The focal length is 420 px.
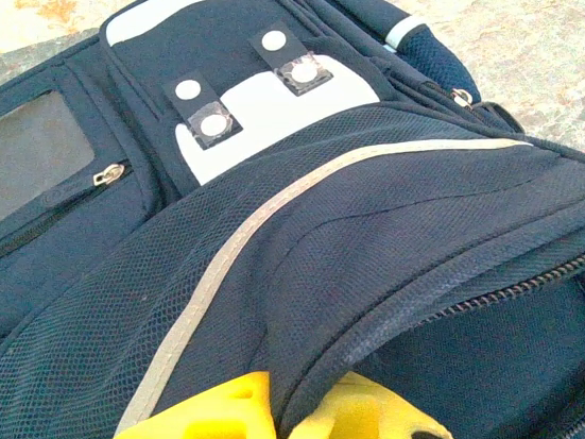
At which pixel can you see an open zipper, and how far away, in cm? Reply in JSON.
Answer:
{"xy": [544, 277], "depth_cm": 8.7}

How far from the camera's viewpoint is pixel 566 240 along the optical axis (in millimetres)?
89

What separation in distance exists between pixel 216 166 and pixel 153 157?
4.7 cm

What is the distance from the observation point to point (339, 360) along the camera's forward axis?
7.3 cm

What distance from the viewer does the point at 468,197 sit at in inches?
4.20

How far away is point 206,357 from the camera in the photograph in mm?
122

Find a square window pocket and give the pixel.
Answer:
(18, 155)

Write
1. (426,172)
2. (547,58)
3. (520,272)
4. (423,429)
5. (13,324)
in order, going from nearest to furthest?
(423,429)
(520,272)
(426,172)
(13,324)
(547,58)

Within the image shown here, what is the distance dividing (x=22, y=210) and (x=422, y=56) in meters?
0.271

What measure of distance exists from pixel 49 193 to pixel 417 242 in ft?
0.699

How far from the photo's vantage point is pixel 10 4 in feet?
1.172

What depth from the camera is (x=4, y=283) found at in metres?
0.210

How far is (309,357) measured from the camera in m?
0.078

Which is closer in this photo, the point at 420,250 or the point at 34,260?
the point at 420,250

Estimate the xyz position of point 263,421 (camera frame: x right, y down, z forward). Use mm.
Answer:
(-5, 32, 66)

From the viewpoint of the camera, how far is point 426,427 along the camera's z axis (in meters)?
0.063

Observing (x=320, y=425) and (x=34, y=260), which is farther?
(x=34, y=260)

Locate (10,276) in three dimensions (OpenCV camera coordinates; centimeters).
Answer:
(-14.7, 3.0, 21.2)

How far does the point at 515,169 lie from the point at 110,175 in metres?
0.199
